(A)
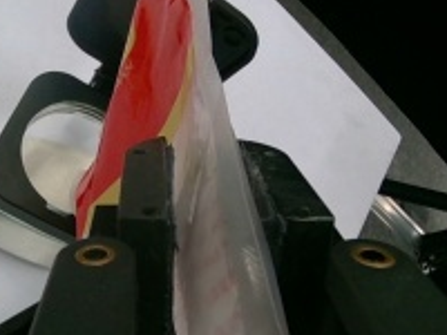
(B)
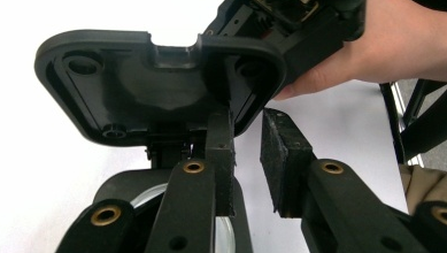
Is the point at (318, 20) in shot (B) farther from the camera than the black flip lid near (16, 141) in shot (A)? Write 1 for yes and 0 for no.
0

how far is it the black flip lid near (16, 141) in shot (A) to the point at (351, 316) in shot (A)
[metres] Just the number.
0.177

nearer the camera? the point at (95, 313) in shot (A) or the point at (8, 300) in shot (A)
point at (95, 313) in shot (A)

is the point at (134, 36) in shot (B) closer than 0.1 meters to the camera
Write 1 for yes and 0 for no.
1

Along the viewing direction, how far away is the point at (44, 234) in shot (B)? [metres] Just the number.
0.172

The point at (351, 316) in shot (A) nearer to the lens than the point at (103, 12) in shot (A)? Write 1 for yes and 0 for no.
1

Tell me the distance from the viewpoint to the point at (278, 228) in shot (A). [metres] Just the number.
0.083

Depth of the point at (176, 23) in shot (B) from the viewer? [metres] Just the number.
0.285

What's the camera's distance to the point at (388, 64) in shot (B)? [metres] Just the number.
0.166

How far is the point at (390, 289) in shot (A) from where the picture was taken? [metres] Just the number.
0.070

